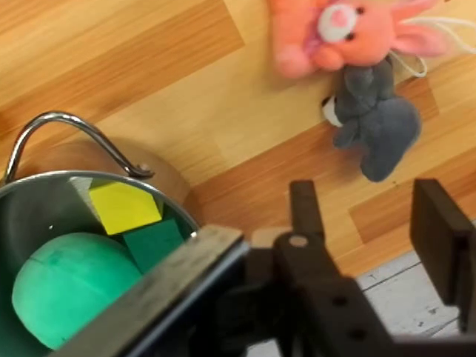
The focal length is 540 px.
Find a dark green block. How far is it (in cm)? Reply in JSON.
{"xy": [155, 239], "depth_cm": 29.5}
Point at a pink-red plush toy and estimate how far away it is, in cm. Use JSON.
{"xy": [335, 29], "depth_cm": 28.2}
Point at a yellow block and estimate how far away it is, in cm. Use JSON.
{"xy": [125, 204], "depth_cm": 28.8}
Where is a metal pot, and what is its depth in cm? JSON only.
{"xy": [36, 209], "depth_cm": 30.8}
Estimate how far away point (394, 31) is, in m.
0.303
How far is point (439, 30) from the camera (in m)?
0.311
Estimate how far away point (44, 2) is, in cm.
27.5
